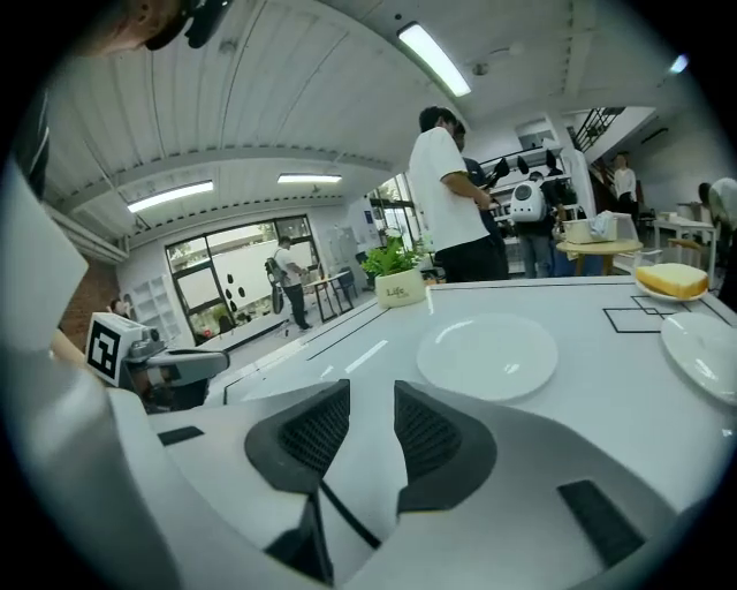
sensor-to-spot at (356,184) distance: 13.0ft
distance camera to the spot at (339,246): 14.4ft
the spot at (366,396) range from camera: 0.6ft
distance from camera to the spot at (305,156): 7.1ft
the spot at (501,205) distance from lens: 7.1ft
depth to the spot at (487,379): 0.5ft
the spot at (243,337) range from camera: 10.4ft
